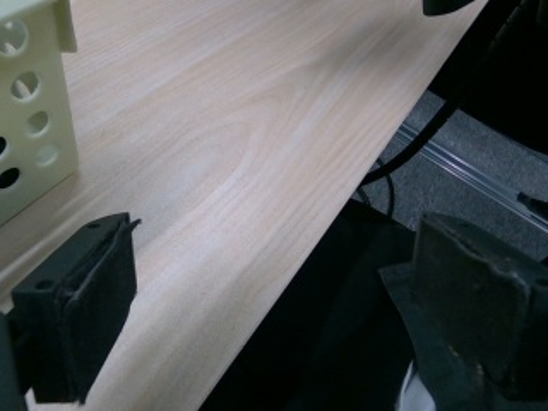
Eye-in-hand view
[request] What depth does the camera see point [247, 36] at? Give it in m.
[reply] 0.23 metres or so.
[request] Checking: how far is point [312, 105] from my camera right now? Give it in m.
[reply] Its depth is about 0.21 metres.
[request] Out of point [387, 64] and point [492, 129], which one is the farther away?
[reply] That would be point [492, 129].
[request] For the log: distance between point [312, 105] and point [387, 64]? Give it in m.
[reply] Around 0.08 metres, point to point.
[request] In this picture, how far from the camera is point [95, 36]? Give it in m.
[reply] It's 0.19 metres away.
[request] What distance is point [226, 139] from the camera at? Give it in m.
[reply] Roughly 0.18 metres.
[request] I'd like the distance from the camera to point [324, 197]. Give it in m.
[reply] Maybe 0.18 metres.
